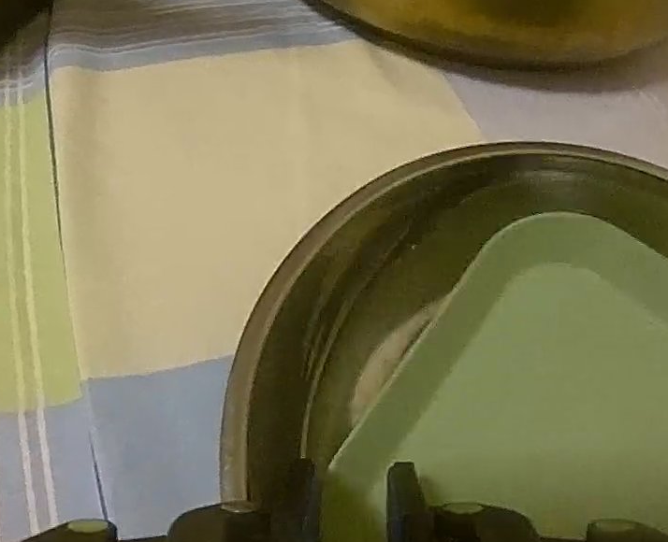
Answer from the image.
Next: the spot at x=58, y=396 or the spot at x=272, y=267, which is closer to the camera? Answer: spot at x=58, y=396
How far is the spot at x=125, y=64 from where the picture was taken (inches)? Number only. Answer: 11.3
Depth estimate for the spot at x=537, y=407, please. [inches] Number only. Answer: 7.4
